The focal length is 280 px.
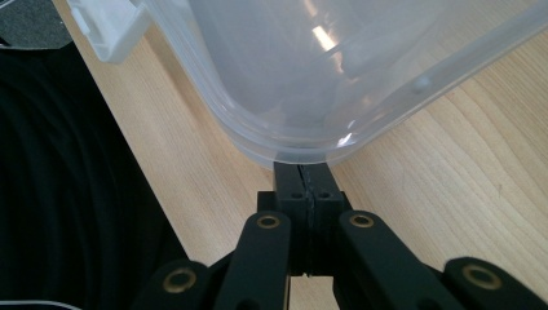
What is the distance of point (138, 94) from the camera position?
0.236 m

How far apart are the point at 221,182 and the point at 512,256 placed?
211mm

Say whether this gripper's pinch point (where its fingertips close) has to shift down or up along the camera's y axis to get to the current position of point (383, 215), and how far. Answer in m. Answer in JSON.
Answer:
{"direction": "down", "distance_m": 0.037}

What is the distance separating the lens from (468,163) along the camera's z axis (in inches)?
8.06

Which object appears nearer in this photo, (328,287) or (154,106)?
(328,287)

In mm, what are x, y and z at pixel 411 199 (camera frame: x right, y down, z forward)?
(100, 32, 203)

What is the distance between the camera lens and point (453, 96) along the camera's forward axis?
21.4 cm

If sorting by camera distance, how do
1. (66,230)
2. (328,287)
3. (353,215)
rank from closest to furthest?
(353,215) → (328,287) → (66,230)

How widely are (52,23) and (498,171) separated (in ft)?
4.382

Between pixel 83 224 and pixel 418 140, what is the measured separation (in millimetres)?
274

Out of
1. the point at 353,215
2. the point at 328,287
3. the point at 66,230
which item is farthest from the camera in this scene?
the point at 66,230

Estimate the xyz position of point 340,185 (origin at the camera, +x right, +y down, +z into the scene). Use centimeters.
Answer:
(5.0, 2.3, 20.9)

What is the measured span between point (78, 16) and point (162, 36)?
0.074 m

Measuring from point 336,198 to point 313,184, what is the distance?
1.1 centimetres

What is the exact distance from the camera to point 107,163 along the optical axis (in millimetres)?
255

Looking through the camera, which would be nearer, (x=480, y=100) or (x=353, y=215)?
(x=353, y=215)

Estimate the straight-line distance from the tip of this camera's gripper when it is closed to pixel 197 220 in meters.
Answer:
0.128

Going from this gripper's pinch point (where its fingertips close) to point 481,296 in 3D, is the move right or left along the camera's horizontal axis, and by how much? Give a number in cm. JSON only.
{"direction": "right", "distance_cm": 2.7}

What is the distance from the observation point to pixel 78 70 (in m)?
0.301

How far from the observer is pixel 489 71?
21.5cm

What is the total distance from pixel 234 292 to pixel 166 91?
0.218m

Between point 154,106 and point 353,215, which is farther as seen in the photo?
point 154,106

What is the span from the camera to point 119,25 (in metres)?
0.165

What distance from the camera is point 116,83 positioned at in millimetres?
240

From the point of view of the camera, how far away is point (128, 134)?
230 millimetres

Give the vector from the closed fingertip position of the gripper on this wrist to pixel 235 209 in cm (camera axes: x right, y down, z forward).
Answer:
(-3.7, 3.5, 10.0)

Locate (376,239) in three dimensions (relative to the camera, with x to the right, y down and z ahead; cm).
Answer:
(2.3, 1.9, 6.2)
